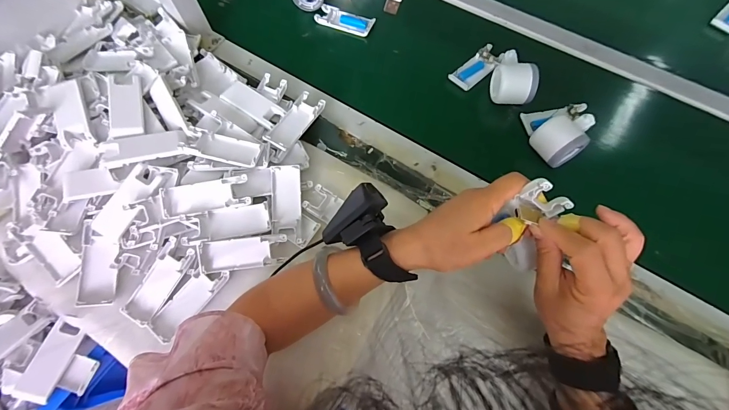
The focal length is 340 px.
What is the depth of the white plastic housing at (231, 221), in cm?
43.2
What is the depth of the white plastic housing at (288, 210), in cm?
44.5
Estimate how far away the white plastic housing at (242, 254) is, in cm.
42.2
